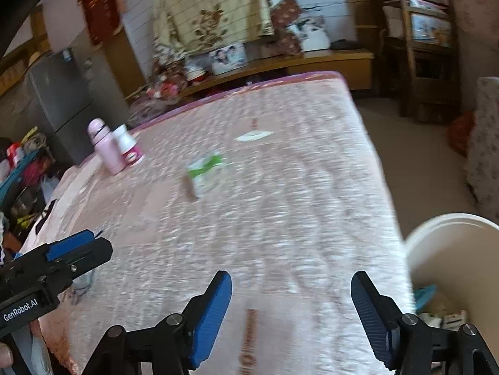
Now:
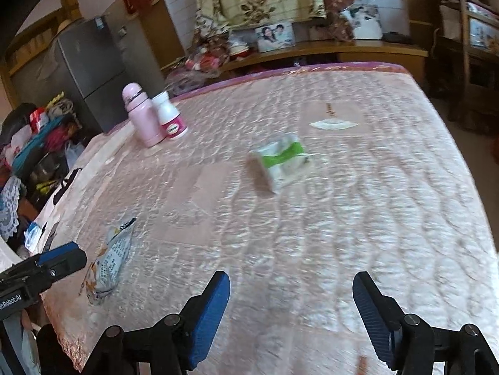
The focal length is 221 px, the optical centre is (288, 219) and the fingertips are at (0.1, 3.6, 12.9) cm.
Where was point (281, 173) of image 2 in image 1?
[202, 181]
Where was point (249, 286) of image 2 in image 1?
[176, 266]
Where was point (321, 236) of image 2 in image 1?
[227, 223]
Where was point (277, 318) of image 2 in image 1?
[193, 285]
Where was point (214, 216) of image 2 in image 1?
[157, 221]
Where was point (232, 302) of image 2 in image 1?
[165, 278]
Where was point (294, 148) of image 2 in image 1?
[214, 160]
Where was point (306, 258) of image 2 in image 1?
[214, 240]
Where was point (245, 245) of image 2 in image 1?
[176, 238]
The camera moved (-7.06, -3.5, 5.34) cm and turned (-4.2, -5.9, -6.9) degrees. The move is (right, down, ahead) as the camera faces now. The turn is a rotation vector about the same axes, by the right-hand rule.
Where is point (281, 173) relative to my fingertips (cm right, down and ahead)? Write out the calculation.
Same point in image 1: (202, 181)
Lens distortion: too large to triangulate
Estimated depth ~ 22.7 cm
Right of the camera = (x - centre x) * depth / focal length = (281 - 288) * 22.7 / 221 = -0.7 cm
Down from the camera = (y - centre y) * depth / focal length = (173 - 219) * 22.7 / 221 = -4.7 cm
Offset = (right, down, depth) - fingertips = (-0.7, -4.7, 22.7) - (0.1, 3.6, 12.9) = (-0.8, -8.3, 9.8) cm
Between the fingers? no
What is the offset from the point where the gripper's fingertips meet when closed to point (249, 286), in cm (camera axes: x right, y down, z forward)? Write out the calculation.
Same point in image 1: (176, 266)
Lens distortion: significant, but it mostly cancels in the depth
With the camera's turn undone = (176, 266) rotated by (4.2, 5.9, 6.9) degrees = (201, 236)
Shift in y = 236 - 286 = -50 px
Pixels from centre = 236 - 219 = 17 px
Depth = (focal length * move down - pixels from centre * move ahead) / shift = (221 * (-3.5) - 17 * 5.34) / (-50) = (-773.5 - 90.78) / (-50) = -864.28 / (-50) = 17.3 cm
Right of the camera ~ -3.2 cm
Down from the camera ~ 5.5 cm
Offset = (right, down, depth) - fingertips = (-3.2, 5.5, 17.3) - (0.1, 3.6, 12.9) = (-3.3, 1.9, 4.4) cm
Between the fingers? no
